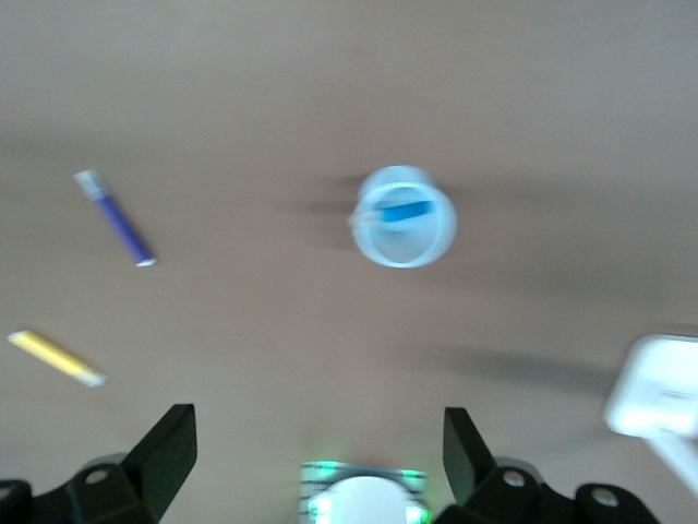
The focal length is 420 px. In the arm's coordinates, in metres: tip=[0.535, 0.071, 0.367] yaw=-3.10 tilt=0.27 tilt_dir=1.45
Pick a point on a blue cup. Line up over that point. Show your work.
Blue cup: pixel (430, 246)
Going straight down, the gripper lands at: (353, 197)
Offset right in the picture ≈ 0.084 m
Offset up in the picture ≈ -0.034 m
Picture right, in the arm's axes = (cos(yaw), sin(yaw)) = (cos(-3.10), sin(-3.10)) = (-0.999, -0.042)
Picture up, in the arm's axes = (-sin(yaw), cos(yaw)) = (0.042, -0.999)
Move = offset right · picture right + offset up · picture up = 0.084 · (-0.999, -0.042) + (-0.034) · (0.042, -0.999) = (-0.085, 0.030) m
New position = tip + move = (0.535, 0.071) + (-0.085, 0.030) = (0.450, 0.101) m
Length of the move = √((-0.085)² + 0.030²) = 0.090 m
Already lined up (within 0.02 m)? 0.090 ≥ 0.02, so no
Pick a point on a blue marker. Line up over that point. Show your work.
Blue marker: pixel (404, 212)
Going straight down, the gripper lands at: (353, 197)
Offset right in the picture ≈ 0.059 m
Offset up in the picture ≈ -0.010 m
Picture right, in the arm's axes = (cos(yaw), sin(yaw)) = (cos(-3.10), sin(-3.10)) = (-0.999, -0.042)
Picture up, in the arm's axes = (-sin(yaw), cos(yaw)) = (0.042, -0.999)
Move = offset right · picture right + offset up · picture up = 0.059 · (-0.999, -0.042) + (-0.010) · (0.042, -0.999) = (-0.059, 0.008) m
New position = tip + move = (0.535, 0.071) + (-0.059, 0.008) = (0.476, 0.079) m
Length of the move = √((-0.059)² + 0.008²) = 0.060 m
Already lined up (within 0.02 m)? 0.060 ≥ 0.02, so no
